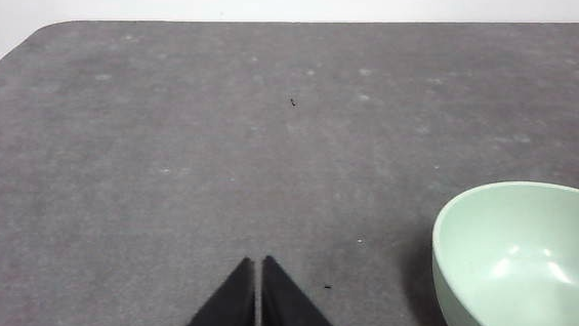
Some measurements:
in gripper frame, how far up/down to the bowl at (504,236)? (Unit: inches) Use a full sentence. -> The TCP, moving up or down in the gripper's frame to center on the bowl at (504,236), needs to go 2.6 inches down.
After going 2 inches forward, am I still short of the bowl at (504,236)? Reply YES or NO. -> YES
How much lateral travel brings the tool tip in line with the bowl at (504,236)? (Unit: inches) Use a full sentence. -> Seen from the wrist camera, the bowl at (504,236) is offset from the fingertips by 5.6 inches to the right.
